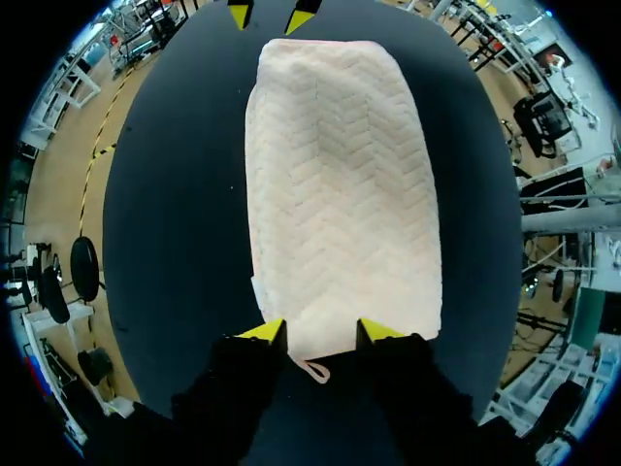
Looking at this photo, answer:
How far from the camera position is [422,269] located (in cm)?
16.5

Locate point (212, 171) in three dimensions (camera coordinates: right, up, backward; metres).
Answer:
(-0.106, 0.069, -0.176)

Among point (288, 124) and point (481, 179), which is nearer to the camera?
point (288, 124)

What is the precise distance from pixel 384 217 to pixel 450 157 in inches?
5.85

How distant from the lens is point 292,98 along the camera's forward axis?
16.7cm

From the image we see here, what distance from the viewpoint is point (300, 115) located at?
0.556 ft

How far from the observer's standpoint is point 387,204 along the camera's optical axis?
18.0 centimetres

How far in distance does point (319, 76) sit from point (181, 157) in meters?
0.170

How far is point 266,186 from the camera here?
0.555 ft

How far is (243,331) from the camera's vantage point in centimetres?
17.7

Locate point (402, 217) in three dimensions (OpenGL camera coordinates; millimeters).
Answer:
(78, 21, -181)

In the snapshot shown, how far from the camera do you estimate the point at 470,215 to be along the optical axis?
0.711 ft

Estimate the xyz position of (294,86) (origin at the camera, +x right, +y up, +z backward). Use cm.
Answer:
(-2.5, 15.6, -16.5)

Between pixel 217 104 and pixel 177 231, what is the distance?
0.490 feet

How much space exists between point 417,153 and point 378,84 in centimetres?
9.3

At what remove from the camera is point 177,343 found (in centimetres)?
16.6

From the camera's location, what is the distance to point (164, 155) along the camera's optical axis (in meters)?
0.169

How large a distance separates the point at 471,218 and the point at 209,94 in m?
0.367

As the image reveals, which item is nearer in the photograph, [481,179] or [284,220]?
[284,220]

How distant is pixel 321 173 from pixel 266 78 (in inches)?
5.21
